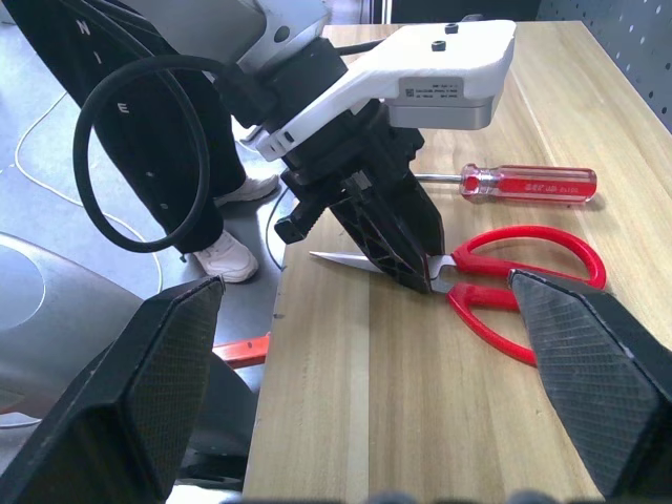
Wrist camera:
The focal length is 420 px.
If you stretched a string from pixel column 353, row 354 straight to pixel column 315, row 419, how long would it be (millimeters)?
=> Approximately 37 mm.
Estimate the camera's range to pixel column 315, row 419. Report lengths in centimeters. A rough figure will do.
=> Approximately 19 cm.
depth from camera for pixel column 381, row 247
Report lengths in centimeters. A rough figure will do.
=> Approximately 21 cm.
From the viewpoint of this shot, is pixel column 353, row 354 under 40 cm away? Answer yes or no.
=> Yes.
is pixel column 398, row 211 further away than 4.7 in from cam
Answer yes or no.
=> Yes.
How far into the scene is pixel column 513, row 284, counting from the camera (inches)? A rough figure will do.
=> Approximately 4 in.
